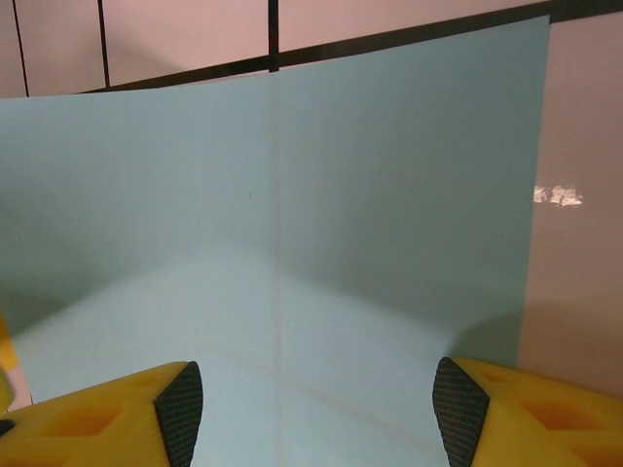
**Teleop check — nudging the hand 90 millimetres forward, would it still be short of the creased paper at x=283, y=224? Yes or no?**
No.

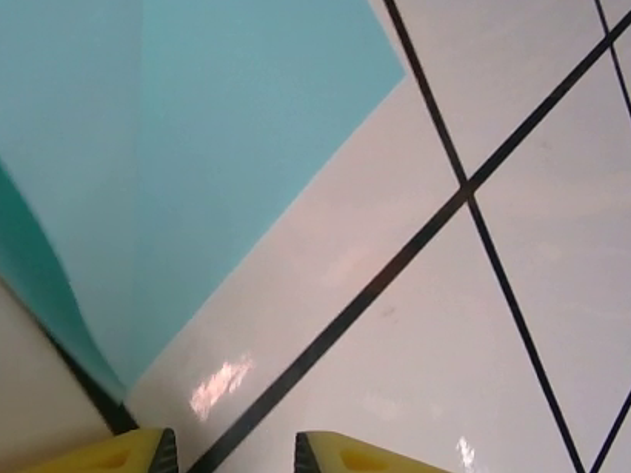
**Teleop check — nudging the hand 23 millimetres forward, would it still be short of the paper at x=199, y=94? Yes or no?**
Yes.

